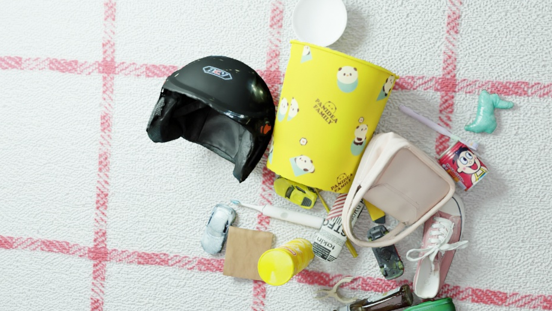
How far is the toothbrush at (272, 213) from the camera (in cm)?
123.9
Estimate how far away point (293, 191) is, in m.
1.205
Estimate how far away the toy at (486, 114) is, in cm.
115.3
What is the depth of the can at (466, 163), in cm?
114.9
